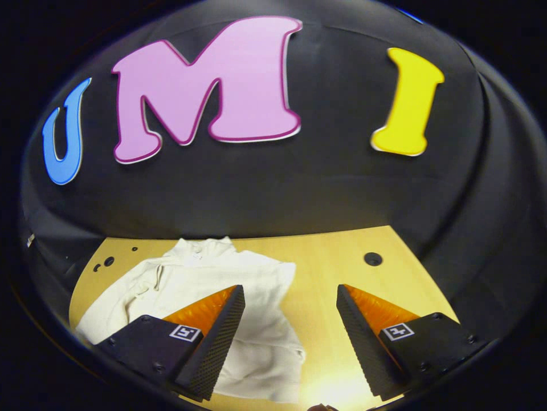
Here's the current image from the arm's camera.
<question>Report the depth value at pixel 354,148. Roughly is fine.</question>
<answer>The camera sees pixel 354,148 at a depth of 0.33m.</answer>
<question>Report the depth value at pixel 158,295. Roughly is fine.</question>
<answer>The camera sees pixel 158,295 at a depth of 0.32m.</answer>
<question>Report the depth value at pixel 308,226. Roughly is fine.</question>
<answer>The camera sees pixel 308,226 at a depth of 0.50m.</answer>
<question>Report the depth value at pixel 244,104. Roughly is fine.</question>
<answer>The camera sees pixel 244,104 at a depth of 0.25m.</answer>
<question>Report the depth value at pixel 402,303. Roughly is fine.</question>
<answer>The camera sees pixel 402,303 at a depth of 0.28m.</answer>
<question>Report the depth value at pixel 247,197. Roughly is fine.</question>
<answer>The camera sees pixel 247,197 at a depth of 0.40m.</answer>
